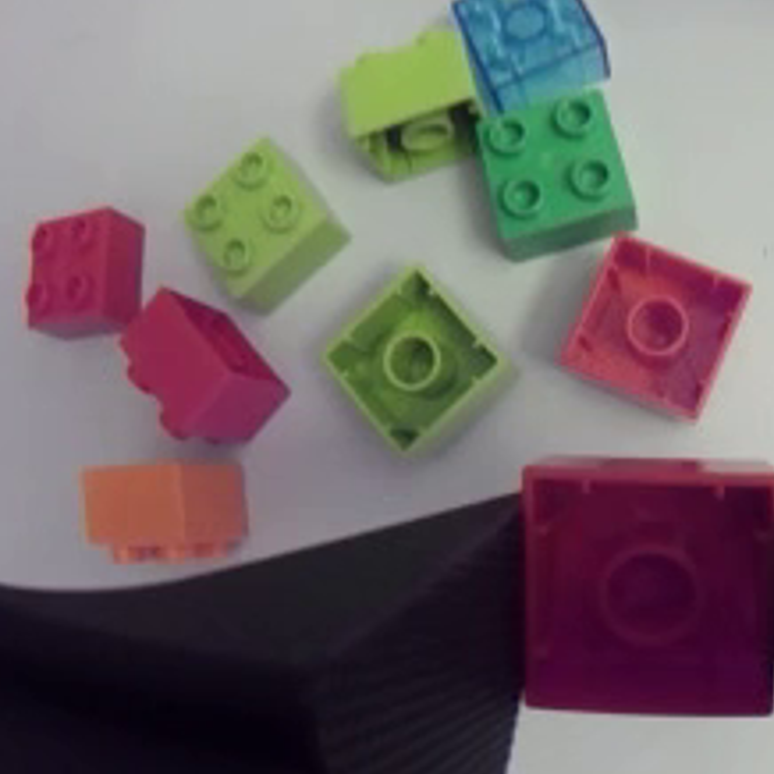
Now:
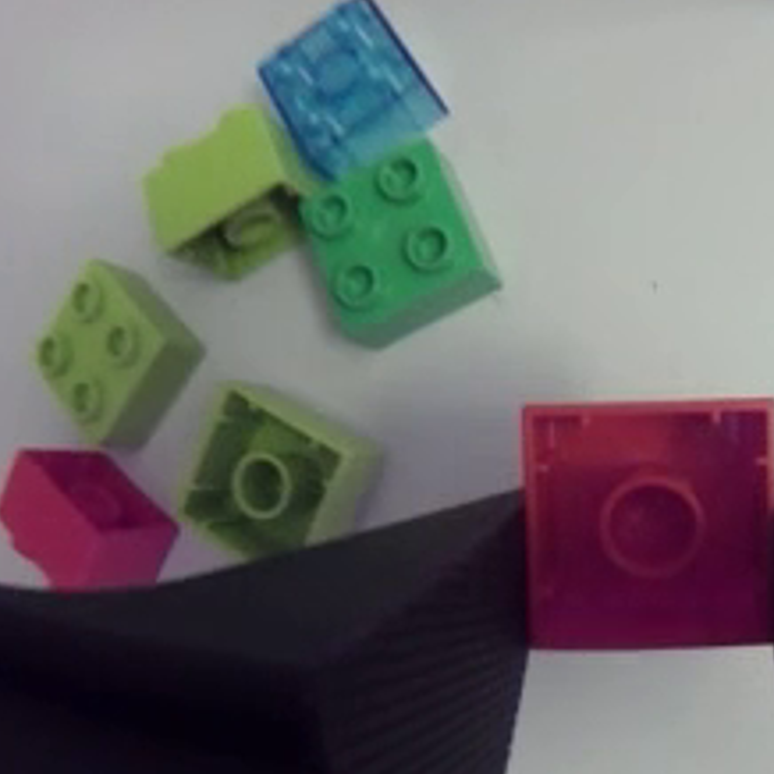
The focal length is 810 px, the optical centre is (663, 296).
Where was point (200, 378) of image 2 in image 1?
[341, 262]
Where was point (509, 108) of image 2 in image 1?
[663, 82]
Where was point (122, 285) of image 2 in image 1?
[287, 165]
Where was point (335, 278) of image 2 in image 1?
[502, 189]
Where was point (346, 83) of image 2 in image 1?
[534, 31]
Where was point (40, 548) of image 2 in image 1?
[160, 379]
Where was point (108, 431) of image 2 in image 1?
[248, 289]
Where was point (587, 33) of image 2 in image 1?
[737, 34]
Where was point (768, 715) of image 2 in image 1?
out of view
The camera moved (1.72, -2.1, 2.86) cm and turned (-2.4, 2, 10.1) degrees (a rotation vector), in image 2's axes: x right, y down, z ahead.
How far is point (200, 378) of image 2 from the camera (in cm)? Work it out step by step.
Match in image 1: (341, 262)
Lens distortion: too large to triangulate
Depth by eye ~ 16.8 cm
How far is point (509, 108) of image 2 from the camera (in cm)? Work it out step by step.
Match in image 1: (663, 82)
Lens distortion: small
Corrected for the turn = (663, 82) rotated by (2.4, -2, -10.1) degrees = (594, 51)
Parallax in x = 594 - 509 = 85 px
Pixels from centre = 594 - 663 = -69 px
Depth = (focal length * move right - pixels from centre * move ahead) / parallax = (810 * 1.72 - (-69) * 2.86) / 85 = (1393.2 - (-197.34)) / 85 = 1590.54 / 85 = 18.7 cm
